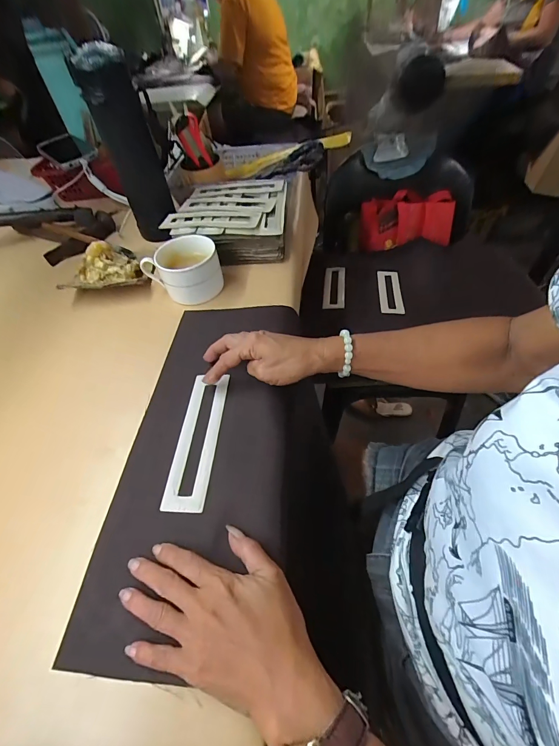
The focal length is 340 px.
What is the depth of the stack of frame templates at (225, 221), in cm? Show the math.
Opposite edges: (160, 226), (285, 219)
Real span ≈ 21.0 cm
Span in pixels = √((285 - 160)² + (226 - 219)²) = 125 px
Distance from the camera = focal length × real span / span in pixels = 340 × 21.0 / 125 = 57.1 cm
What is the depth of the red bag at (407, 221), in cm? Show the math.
Opposite edges: (359, 223), (454, 215)
Real span ≈ 25.1 cm
Span in pixels = √((454 - 359)² + (223 - 215)²) = 95 px
Distance from the camera = focal length × real span / span in pixels = 340 × 25.1 / 95 = 89.8 cm
